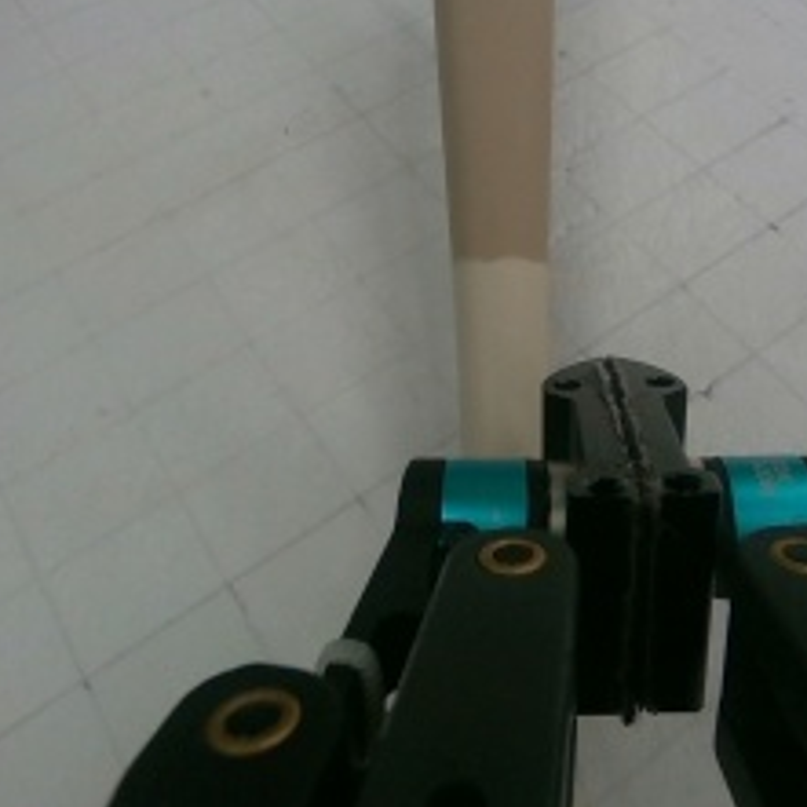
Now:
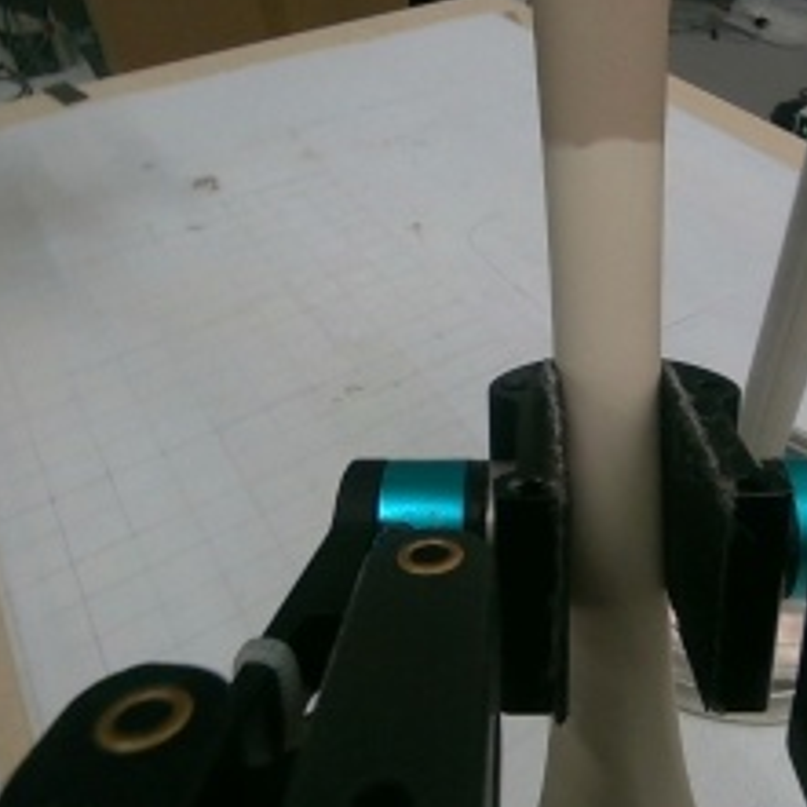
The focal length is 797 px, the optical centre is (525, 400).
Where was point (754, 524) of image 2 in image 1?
on the gripper
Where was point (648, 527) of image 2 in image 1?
moved
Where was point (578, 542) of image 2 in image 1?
moved
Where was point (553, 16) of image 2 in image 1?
moved
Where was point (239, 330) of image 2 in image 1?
[241, 233]
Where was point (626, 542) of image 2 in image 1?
moved
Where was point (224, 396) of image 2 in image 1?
[232, 454]
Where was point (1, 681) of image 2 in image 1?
out of view
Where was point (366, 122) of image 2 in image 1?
out of view
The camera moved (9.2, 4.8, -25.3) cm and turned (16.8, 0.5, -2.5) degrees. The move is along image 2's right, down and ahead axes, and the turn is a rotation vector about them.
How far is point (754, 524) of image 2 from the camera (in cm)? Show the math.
In image 1: it moves with the camera, so can't triangulate
Depth ≈ 7.3 cm
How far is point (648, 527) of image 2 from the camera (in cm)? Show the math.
In image 1: it moved, so can't triangulate
Depth ≈ 10.1 cm
